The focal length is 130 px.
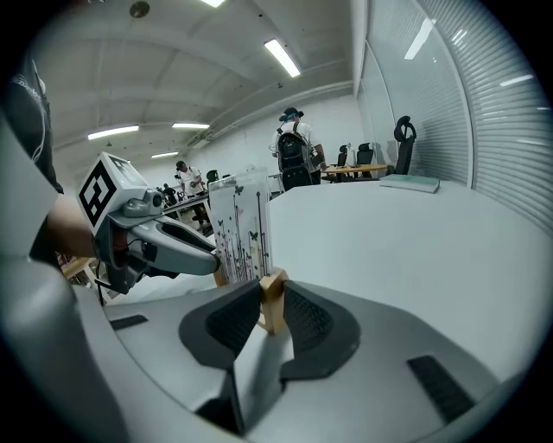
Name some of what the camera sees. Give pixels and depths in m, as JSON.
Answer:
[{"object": "card", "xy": [240, 227], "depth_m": 0.116}]

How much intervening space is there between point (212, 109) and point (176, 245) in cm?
558.2

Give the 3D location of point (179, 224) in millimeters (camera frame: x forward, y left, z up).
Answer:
(166, 140, -10)

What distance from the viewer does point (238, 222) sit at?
0.116 metres

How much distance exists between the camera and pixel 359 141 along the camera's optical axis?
2974mm

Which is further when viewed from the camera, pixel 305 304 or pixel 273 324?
pixel 273 324

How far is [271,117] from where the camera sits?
3.702m

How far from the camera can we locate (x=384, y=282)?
0.416ft

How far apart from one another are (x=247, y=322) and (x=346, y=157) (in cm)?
366.6

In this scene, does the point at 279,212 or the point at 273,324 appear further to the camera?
the point at 279,212

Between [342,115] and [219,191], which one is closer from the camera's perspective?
[219,191]

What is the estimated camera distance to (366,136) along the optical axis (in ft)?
8.224

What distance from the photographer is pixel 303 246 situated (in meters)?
0.256

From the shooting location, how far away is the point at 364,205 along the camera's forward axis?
359 millimetres

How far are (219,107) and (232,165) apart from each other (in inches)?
89.83

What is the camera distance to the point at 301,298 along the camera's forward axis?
0.080m

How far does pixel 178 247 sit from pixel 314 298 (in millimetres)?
129

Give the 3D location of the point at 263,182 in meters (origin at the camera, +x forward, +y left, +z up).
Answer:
(0.104, 0.009, 0.029)
